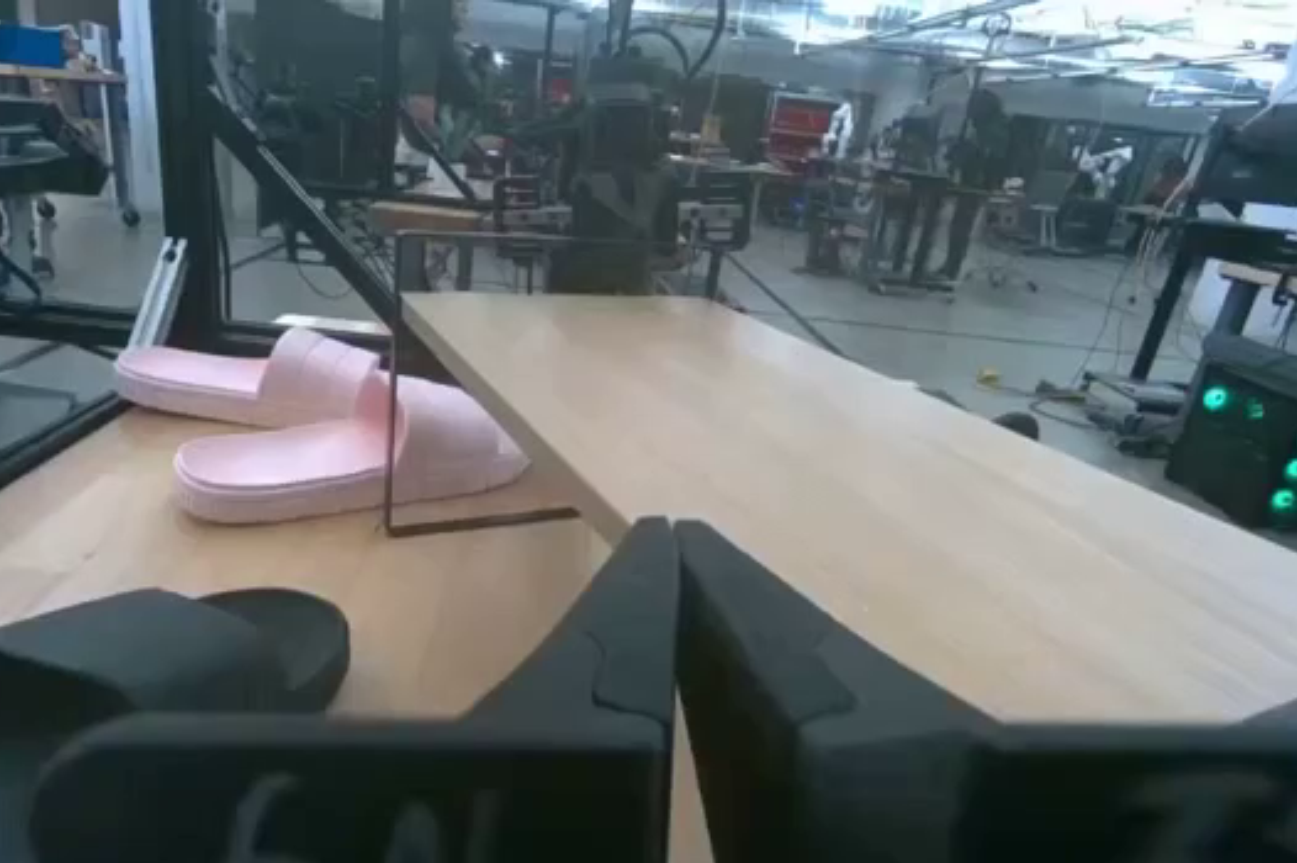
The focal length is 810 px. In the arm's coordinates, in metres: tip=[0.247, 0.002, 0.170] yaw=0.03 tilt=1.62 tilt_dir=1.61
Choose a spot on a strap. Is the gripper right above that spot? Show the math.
Strap: at (134, 652)
Going straight down, the gripper lands at: (635, 800)
Gap right in the picture ≈ -0.153 m
Gap up in the picture ≈ 0.135 m
Picture right, in the arm's axes = (cos(yaw), sin(yaw)) = (cos(0.03), sin(0.03)) = (1.000, 0.030)
Picture up, in the arm's axes = (-sin(yaw), cos(yaw)) = (-0.030, 1.000)
Move = gap right × picture right + gap up × picture up = -0.153 × (1.000, 0.030) + 0.135 × (-0.030, 1.000) = (-0.157, 0.130) m
New position = tip + move = (0.247, 0.002) + (-0.157, 0.130) = (0.090, 0.132) m
Distance to move = √((-0.157)² + 0.130²) = 0.204 m
Lined up (within 0.02 m)? 0.204 ≥ 0.02, so no
